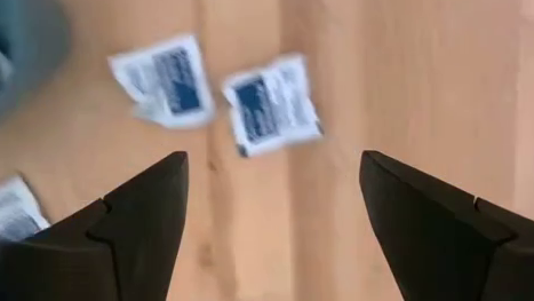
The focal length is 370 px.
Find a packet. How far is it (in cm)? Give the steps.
Location: (275, 121)
Edges: (231, 115), (309, 95)
Size in the image = √((309 - 231)² + (115 - 95)²) = 81 px
Real size ≈ 4.4 cm
Distance from the camera = focal length · real size / size in the image = 370 · 4.4 / 81 = 20.1 cm
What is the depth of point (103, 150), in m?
0.205
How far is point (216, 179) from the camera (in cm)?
21.0
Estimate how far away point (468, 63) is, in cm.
20.4
